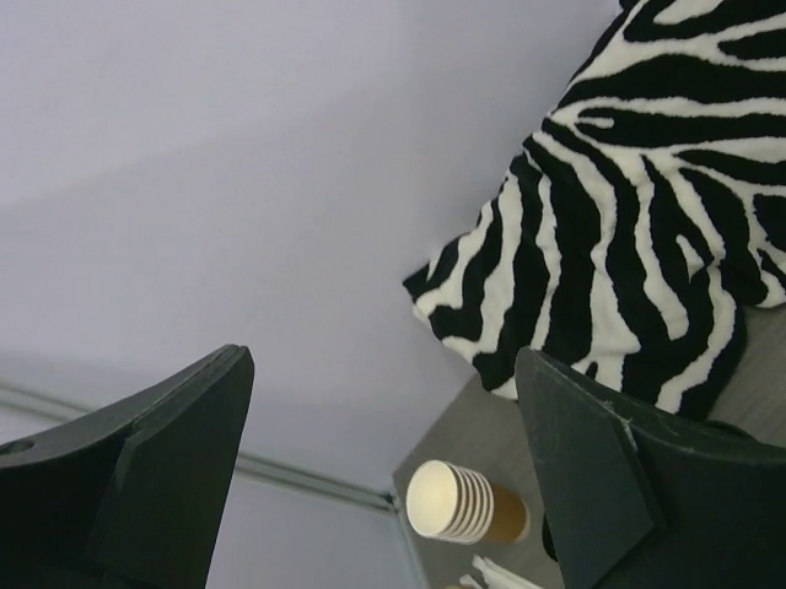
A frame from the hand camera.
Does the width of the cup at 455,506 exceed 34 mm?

Yep

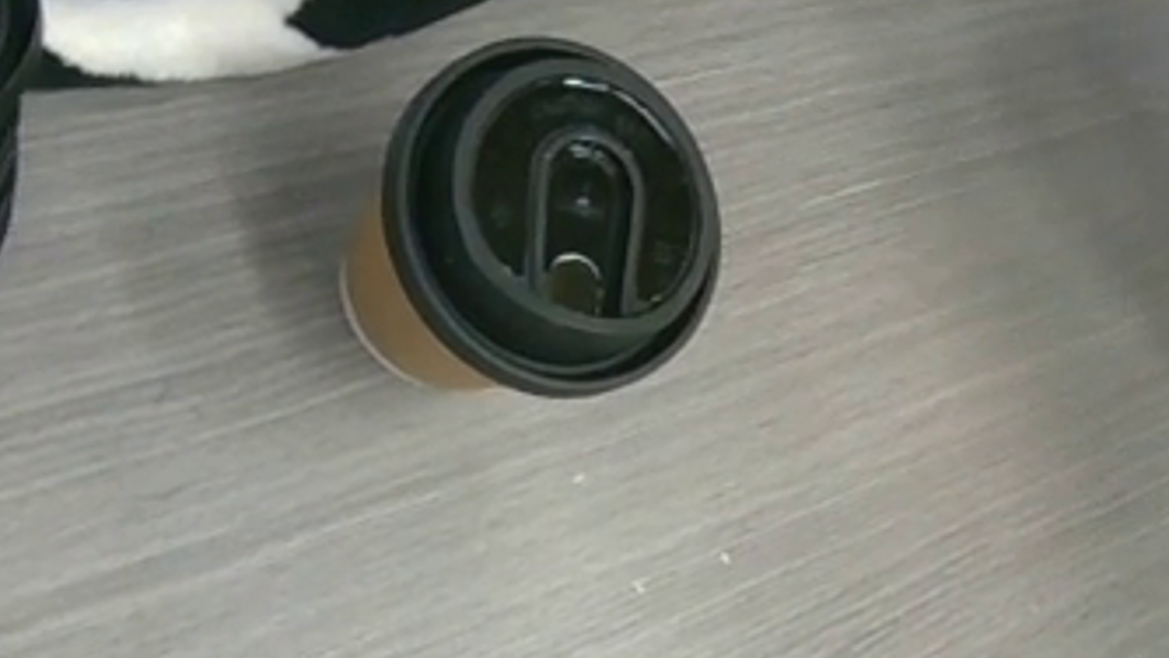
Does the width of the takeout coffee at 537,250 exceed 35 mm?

Yep

